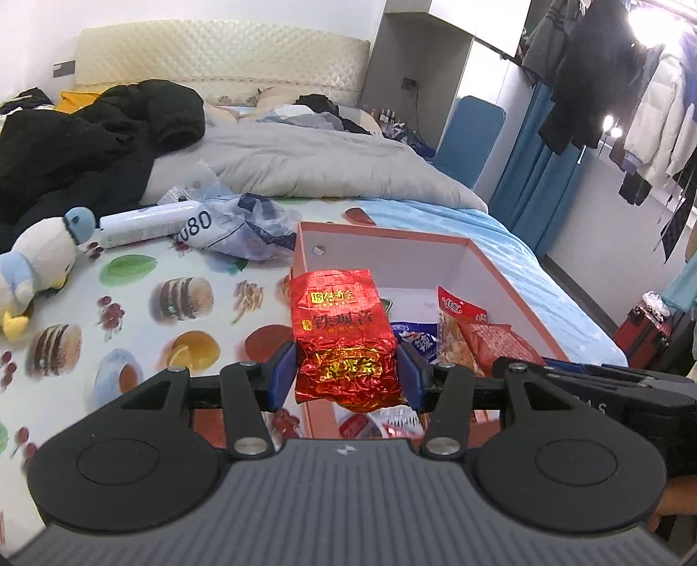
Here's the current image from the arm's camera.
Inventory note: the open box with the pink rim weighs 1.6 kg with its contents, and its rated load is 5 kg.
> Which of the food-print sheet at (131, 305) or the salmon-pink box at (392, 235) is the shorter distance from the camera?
The food-print sheet.
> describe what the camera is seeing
A black gripper holds a shiny red packet over an open box of packaged items, with a messy bed behind and clothes hanging on the right.
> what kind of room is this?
a bedroom
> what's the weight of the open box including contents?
1.6 kg
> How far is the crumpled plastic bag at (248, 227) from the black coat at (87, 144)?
42.8 centimeters.
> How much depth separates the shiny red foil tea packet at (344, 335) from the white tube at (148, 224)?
33.9 centimeters.
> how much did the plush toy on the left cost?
Can't tell its price from the photo.
